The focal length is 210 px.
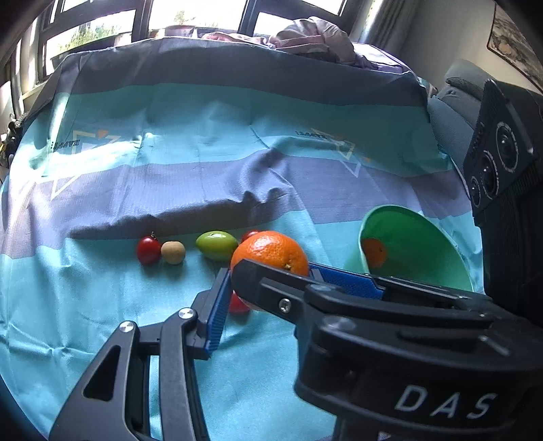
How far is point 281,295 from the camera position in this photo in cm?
6.8

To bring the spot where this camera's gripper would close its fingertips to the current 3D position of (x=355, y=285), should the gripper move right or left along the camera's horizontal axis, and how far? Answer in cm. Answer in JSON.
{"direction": "right", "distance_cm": 4.7}

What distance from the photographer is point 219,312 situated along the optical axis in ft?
0.270

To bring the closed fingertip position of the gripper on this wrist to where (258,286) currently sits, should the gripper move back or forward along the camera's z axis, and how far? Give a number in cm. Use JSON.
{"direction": "back", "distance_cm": 5.3}

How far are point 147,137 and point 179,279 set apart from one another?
0.297 meters

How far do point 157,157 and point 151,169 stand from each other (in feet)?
0.108

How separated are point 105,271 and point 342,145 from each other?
1.774 feet

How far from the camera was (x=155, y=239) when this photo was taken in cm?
19.8

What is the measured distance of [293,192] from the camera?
27.2cm

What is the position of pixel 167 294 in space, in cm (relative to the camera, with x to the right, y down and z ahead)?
(-10.6, 7.4, 18.2)

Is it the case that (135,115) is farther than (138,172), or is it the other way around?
(135,115)

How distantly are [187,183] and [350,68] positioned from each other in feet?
1.724

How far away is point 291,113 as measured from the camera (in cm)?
49.6

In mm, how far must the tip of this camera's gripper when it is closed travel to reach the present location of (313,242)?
108

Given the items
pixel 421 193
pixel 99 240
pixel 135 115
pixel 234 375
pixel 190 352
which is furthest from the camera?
pixel 421 193

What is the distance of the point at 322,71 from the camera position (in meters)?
0.452

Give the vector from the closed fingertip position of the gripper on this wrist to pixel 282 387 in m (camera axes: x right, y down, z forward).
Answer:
(0.010, 0.115, 0.015)

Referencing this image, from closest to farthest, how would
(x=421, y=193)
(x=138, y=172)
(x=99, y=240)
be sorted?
(x=99, y=240) → (x=138, y=172) → (x=421, y=193)

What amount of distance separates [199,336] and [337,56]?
0.668 meters

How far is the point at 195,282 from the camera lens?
0.200 m

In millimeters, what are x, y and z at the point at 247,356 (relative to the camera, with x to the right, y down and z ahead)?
(-23, 124, 163)

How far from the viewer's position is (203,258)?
21.9 cm

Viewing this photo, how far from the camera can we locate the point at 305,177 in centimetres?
35.4

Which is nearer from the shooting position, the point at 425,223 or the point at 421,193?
the point at 425,223

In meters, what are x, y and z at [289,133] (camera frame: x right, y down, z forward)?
(0.040, -0.207, 0.455)

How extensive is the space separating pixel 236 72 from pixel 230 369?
57.3 cm
